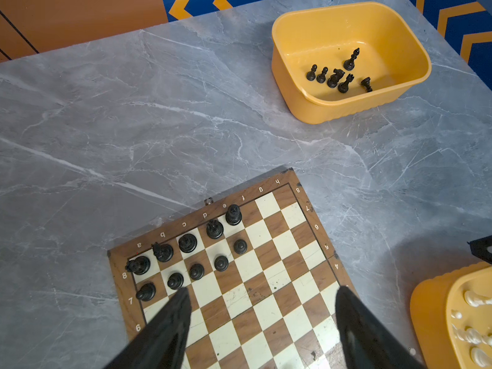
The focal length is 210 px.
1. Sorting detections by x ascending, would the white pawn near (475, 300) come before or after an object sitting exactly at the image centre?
After.
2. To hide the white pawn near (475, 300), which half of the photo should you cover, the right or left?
Right.
